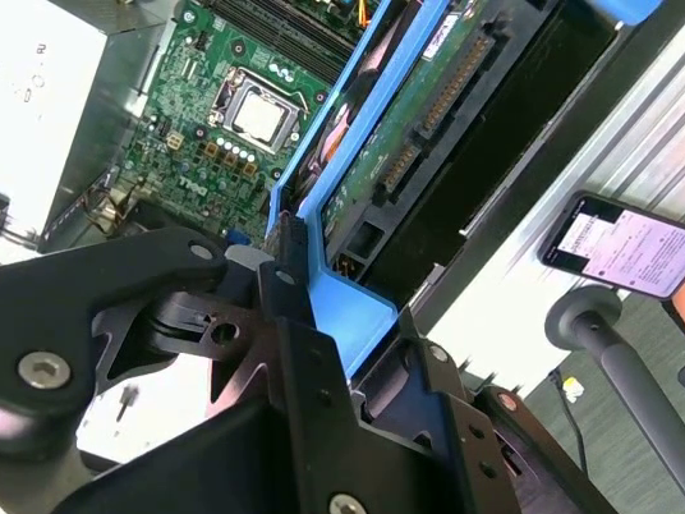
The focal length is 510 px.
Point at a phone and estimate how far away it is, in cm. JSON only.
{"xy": [608, 242], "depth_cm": 49.2}
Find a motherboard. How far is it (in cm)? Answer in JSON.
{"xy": [230, 109], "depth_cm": 41.7}
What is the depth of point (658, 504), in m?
2.041
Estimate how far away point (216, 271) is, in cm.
10.9
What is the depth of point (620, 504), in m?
2.031
